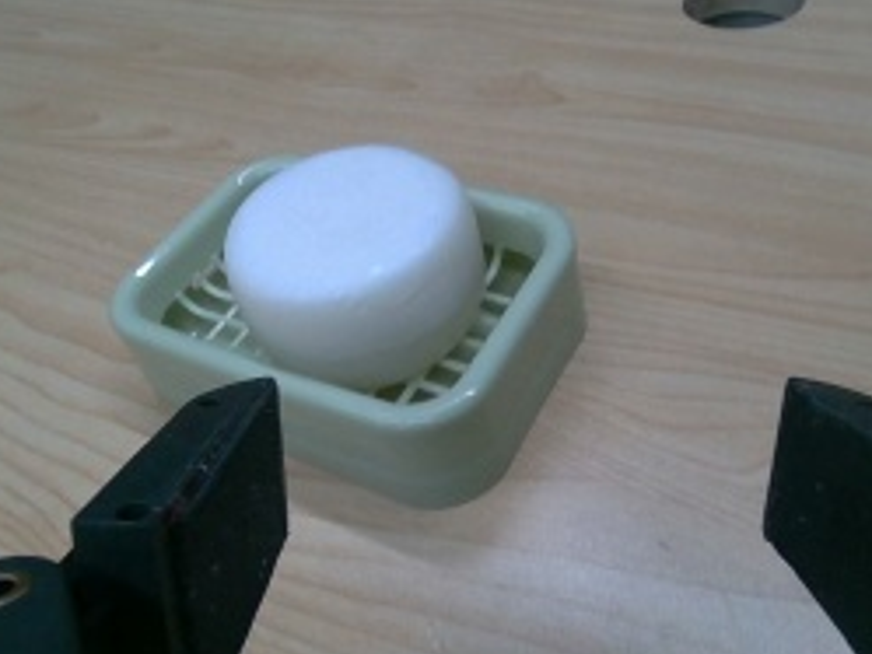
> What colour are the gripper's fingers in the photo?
Black
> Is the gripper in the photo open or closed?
Open
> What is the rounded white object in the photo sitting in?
A green rectangular dish
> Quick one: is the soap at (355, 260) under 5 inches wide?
Yes
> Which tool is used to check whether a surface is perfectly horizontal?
A spirit level
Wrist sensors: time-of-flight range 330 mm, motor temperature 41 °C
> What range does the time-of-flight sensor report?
330 mm
